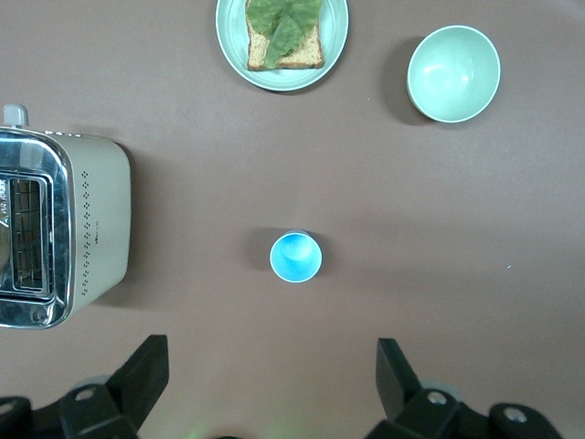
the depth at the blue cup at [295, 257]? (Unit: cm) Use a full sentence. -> Relative to the camera, the blue cup at [295, 257] sits at a depth of 61.3 cm.
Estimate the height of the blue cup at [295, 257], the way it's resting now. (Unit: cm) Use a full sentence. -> The blue cup at [295, 257] stands 5.9 cm high.
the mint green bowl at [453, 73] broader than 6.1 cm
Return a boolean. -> true
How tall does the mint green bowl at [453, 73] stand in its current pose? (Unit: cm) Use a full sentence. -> The mint green bowl at [453, 73] stands 4.2 cm high.
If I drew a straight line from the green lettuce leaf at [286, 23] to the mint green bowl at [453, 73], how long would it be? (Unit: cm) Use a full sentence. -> In the real scene, the green lettuce leaf at [286, 23] and the mint green bowl at [453, 73] are separated by 27.0 cm, point to point.
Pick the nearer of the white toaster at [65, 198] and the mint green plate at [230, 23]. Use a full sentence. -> Looking at the white toaster at [65, 198] and the mint green plate at [230, 23], the camera sits closer to the white toaster.
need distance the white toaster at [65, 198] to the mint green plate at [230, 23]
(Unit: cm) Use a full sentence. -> A string stretched from the white toaster at [65, 198] to the mint green plate at [230, 23] would measure 35.0 cm.
